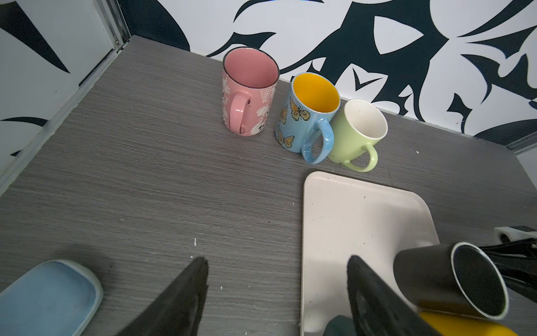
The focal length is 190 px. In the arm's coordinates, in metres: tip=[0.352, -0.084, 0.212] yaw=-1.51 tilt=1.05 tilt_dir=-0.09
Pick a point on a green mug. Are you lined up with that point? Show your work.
Green mug: pixel (364, 121)
Going straight down, the gripper lands at: (238, 281)
Gap right in the image ≈ 0.209 m
Gap up in the image ≈ 0.244 m
Image right, in the arm's axes = (cos(yaw), sin(yaw)) = (cos(-1.51), sin(-1.51)) = (0.061, -0.998)
Image up, in the arm's axes = (-sin(yaw), cos(yaw)) = (0.998, 0.061)
Move = gap right × image right + gap up × image up = 0.209 × (0.061, -0.998) + 0.244 × (0.998, 0.061) = (0.256, -0.194) m
Goal = tip + move = (0.352, -0.084) + (0.256, -0.194) = (0.608, -0.278) m
Distance to move = √(0.256² + (-0.194)²) = 0.321 m
Lined up (within 0.02 m)? 0.321 ≥ 0.02, so no
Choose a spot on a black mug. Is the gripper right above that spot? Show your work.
Black mug: pixel (448, 278)
Going straight down, the gripper lands at: (238, 281)
Gap right in the image ≈ 0.255 m
Gap up in the image ≈ 0.001 m
Image right, in the arm's axes = (cos(yaw), sin(yaw)) = (cos(-1.51), sin(-1.51)) = (0.061, -0.998)
Image up, in the arm's axes = (-sin(yaw), cos(yaw)) = (0.998, 0.061)
Move = gap right × image right + gap up × image up = 0.255 × (0.061, -0.998) + 0.001 × (0.998, 0.061) = (0.017, -0.254) m
Goal = tip + move = (0.352, -0.084) + (0.017, -0.254) = (0.369, -0.338) m
Distance to move = √(0.017² + (-0.254)²) = 0.255 m
Lined up (within 0.02 m)? 0.255 ≥ 0.02, so no
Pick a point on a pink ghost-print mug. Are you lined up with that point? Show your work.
Pink ghost-print mug: pixel (250, 74)
Going straight down, the gripper lands at: (238, 281)
Gap right in the image ≈ -0.015 m (measured in the arm's xy plane; from this camera angle, the point appears right of the landing spot)
Gap up in the image ≈ 0.288 m
Image right, in the arm's axes = (cos(yaw), sin(yaw)) = (cos(-1.51), sin(-1.51)) = (0.061, -0.998)
Image up, in the arm's axes = (-sin(yaw), cos(yaw)) = (0.998, 0.061)
Move = gap right × image right + gap up × image up = -0.015 × (0.061, -0.998) + 0.288 × (0.998, 0.061) = (0.287, 0.033) m
Goal = tip + move = (0.352, -0.084) + (0.287, 0.033) = (0.639, -0.051) m
Distance to move = √(0.287² + 0.033²) = 0.289 m
Lined up (within 0.02 m)? 0.289 ≥ 0.02, so no
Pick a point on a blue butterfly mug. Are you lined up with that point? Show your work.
Blue butterfly mug: pixel (312, 100)
Going straight down, the gripper lands at: (238, 281)
Gap right in the image ≈ 0.103 m
Gap up in the image ≈ 0.267 m
Image right, in the arm's axes = (cos(yaw), sin(yaw)) = (cos(-1.51), sin(-1.51)) = (0.061, -0.998)
Image up, in the arm's axes = (-sin(yaw), cos(yaw)) = (0.998, 0.061)
Move = gap right × image right + gap up × image up = 0.103 × (0.061, -0.998) + 0.267 × (0.998, 0.061) = (0.273, -0.087) m
Goal = tip + move = (0.352, -0.084) + (0.273, -0.087) = (0.625, -0.171) m
Distance to move = √(0.273² + (-0.087)²) = 0.287 m
Lined up (within 0.02 m)? 0.287 ≥ 0.02, so no
